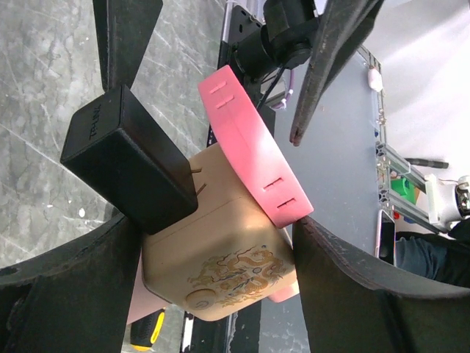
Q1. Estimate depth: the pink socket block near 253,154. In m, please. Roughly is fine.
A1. The camera is 0.11 metres from the pink socket block near 253,154.

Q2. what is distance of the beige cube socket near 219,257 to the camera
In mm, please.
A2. It's roughly 123 millimetres from the lens.

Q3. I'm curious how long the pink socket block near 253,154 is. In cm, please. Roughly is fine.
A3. Estimated 7 centimetres.

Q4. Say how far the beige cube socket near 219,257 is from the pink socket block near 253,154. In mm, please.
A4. 44 millimetres

